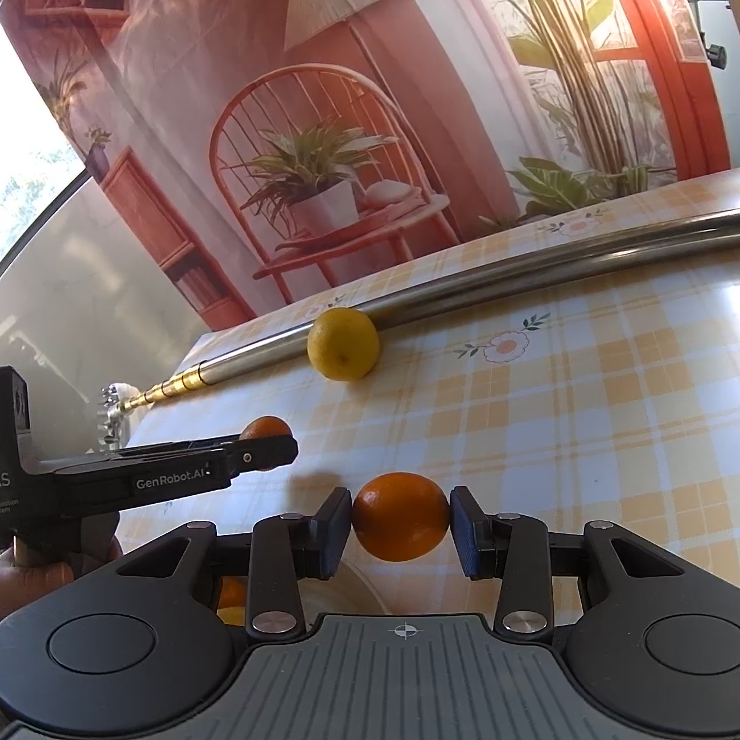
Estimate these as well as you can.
Query: Suppose a radar at the camera lens pinged once. Would the echo off the larger orange located at (399, 515) arrive after the echo off the lemon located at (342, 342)?
Result: No.
Query: With two side-by-side cameras at this spot, which would have the smaller pixel offset between views: the larger orange located at (399, 515) or the lemon?
Result: The lemon.
